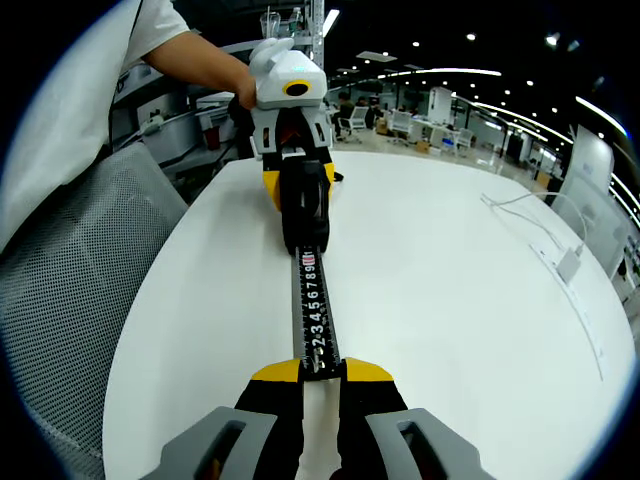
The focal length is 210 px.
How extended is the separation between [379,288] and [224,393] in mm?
152

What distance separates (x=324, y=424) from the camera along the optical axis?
0.10 m

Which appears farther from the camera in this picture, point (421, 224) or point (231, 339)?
point (421, 224)

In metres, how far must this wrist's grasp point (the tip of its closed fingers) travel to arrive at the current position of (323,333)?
0.01

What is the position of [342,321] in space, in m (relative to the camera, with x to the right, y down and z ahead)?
(0.015, 0.052, 0.159)

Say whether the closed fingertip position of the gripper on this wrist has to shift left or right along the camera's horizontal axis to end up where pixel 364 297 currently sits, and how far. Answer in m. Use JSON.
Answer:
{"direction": "right", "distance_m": 0.031}

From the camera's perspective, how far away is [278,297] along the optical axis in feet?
0.58

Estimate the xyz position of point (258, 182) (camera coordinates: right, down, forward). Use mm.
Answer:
(-123, -137, 376)

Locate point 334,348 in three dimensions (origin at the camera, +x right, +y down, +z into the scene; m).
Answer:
(0.007, 0.058, 0.121)

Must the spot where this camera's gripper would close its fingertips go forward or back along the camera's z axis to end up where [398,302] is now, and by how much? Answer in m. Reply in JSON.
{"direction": "forward", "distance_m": 0.045}

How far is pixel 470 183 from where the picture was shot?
1.351 feet

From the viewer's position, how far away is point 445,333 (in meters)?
0.14

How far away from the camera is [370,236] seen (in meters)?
0.24

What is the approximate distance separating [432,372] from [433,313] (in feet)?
0.18

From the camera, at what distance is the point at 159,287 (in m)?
0.18

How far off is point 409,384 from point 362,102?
5978mm

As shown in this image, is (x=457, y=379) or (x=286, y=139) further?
(x=286, y=139)

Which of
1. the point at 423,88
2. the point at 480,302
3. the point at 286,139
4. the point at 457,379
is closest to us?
the point at 457,379

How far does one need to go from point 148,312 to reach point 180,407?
10.6 centimetres

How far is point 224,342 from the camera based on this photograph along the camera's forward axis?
0.14 metres

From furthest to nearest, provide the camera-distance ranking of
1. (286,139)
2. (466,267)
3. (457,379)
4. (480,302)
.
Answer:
(286,139), (466,267), (480,302), (457,379)

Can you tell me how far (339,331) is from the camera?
5.99 inches

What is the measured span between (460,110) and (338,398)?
20.459ft

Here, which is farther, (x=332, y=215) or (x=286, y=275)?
(x=332, y=215)

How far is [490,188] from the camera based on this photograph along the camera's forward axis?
1.329 ft

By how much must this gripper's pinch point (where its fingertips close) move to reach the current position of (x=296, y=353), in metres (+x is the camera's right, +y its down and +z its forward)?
(-0.023, 0.008, 0.012)

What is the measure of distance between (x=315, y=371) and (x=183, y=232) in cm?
26.6
